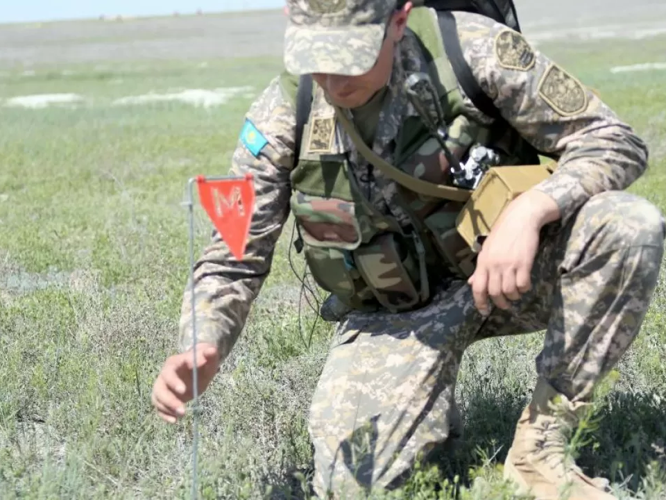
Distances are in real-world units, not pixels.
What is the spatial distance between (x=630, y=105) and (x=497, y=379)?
11171 mm

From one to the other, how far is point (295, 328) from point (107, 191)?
5.46 meters

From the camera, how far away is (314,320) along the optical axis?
14.9ft

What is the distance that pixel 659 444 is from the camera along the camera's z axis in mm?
3143

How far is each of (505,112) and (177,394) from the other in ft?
3.93

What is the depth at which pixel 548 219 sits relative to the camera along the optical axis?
279cm

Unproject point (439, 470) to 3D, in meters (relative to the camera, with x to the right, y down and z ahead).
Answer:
(0.32, 0.66, 3.19)

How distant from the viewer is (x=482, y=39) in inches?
117

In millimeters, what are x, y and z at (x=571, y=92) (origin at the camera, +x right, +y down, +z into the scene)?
(658, -436, 2953)

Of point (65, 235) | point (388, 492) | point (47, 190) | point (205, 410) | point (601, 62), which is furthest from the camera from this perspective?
point (601, 62)

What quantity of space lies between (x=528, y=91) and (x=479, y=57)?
17 cm

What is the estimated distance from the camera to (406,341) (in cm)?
324

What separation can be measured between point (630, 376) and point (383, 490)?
1.24 metres

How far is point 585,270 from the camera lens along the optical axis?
114 inches

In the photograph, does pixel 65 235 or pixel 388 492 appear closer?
pixel 388 492

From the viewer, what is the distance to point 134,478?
125 inches

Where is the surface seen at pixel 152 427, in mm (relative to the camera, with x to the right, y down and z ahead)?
(-578, 569, 3384)

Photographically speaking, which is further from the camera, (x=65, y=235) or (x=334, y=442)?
(x=65, y=235)

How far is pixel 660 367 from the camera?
366 cm

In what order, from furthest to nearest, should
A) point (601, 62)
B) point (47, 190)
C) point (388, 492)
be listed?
point (601, 62), point (47, 190), point (388, 492)

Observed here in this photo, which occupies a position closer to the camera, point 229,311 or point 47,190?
point 229,311

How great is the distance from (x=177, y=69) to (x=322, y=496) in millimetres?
35065

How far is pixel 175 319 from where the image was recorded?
15.3 feet
